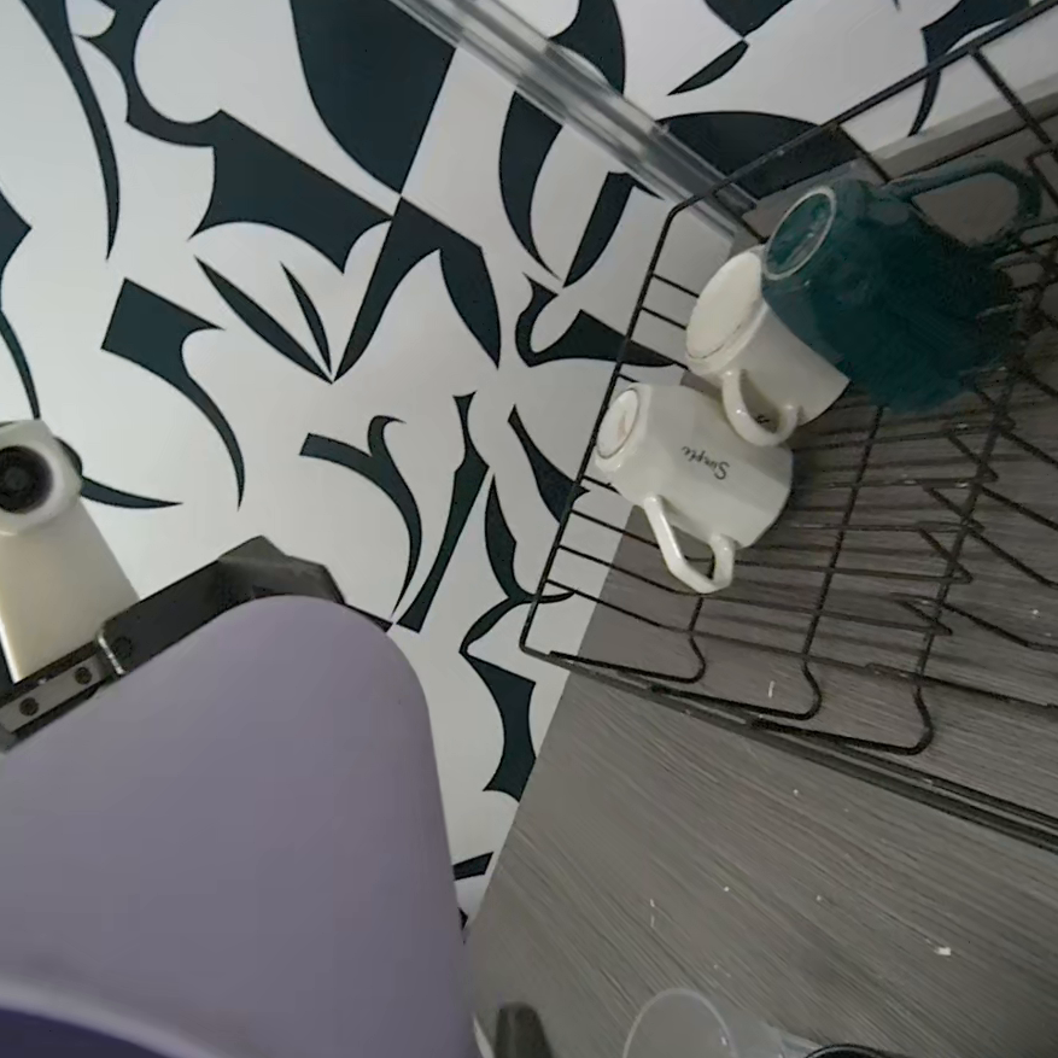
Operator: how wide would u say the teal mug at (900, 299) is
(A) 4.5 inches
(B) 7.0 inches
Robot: A
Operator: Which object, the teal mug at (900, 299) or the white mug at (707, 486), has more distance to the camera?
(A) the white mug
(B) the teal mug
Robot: A
